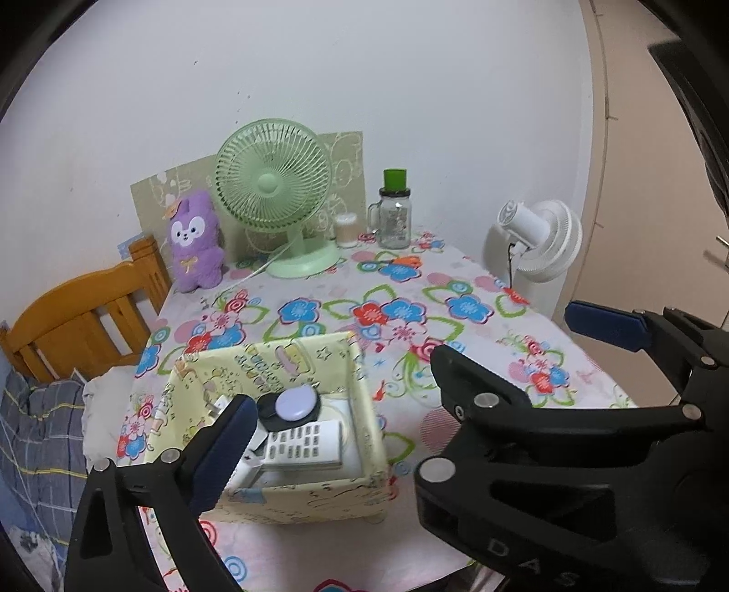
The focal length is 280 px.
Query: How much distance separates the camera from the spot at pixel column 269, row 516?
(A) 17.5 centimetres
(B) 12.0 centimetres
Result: A
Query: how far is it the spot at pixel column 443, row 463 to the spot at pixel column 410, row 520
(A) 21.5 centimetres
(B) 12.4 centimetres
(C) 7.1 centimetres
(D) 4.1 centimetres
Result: A
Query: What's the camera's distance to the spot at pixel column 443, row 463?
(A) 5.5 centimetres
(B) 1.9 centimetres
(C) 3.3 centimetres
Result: A
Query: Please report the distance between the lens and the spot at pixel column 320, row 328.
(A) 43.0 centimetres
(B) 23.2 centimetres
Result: A
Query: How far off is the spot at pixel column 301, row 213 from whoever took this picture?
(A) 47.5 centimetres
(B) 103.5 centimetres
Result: A
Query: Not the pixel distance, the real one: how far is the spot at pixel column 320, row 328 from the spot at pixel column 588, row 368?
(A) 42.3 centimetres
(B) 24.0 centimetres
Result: A
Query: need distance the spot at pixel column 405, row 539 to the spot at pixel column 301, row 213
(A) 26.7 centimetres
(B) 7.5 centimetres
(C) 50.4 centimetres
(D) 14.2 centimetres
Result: C
